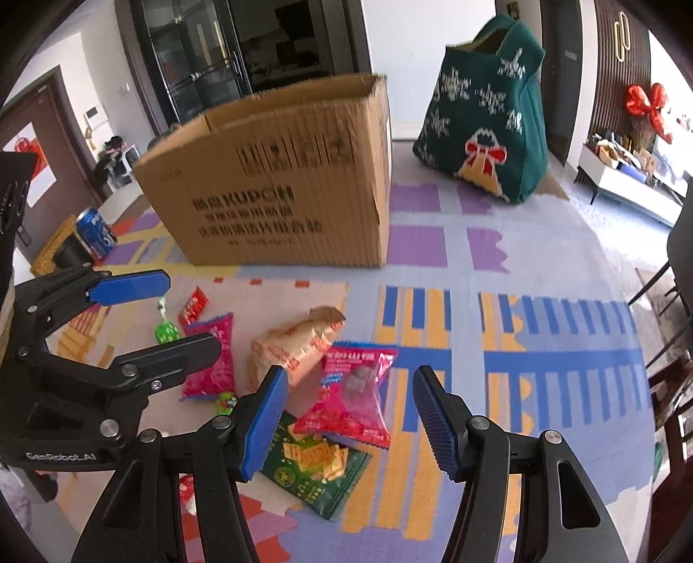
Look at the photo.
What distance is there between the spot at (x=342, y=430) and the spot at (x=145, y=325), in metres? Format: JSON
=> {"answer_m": 0.265}
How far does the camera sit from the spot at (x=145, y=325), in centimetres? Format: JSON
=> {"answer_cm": 24.7}
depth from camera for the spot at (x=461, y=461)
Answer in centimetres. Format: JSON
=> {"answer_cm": 6.3}
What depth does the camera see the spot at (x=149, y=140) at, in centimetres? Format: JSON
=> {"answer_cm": 132.3}
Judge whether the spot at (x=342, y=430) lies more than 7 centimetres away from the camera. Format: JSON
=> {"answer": true}
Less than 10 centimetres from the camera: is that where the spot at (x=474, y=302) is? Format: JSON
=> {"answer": false}
